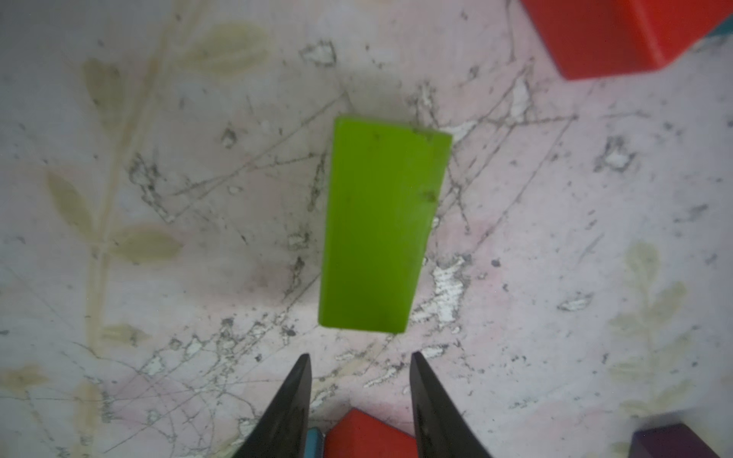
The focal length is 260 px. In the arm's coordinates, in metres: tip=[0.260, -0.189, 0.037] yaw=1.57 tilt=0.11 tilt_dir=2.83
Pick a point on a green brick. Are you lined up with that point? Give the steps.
Green brick: pixel (380, 226)
Where the gripper would land: (360, 318)
Gap right in the picture ≈ 0.006 m
Gap up in the picture ≈ 0.055 m
Picture right, in the arm's axes = (cos(yaw), sin(yaw)) = (cos(1.57), sin(1.57)) = (0.001, 1.000)
Picture up, in the arm's axes = (-sin(yaw), cos(yaw)) = (-1.000, 0.001)
Move = gap right · picture right + gap up · picture up = 0.006 · (0.001, 1.000) + 0.055 · (-1.000, 0.001) = (-0.055, 0.006) m
Goal = tip + move = (0.260, -0.189) + (-0.055, 0.006) = (0.205, -0.183) m
Length of the move = √((-0.055)² + 0.006²) = 0.055 m
Lined up (within 0.02 m)? 0.055 ≥ 0.02, so no
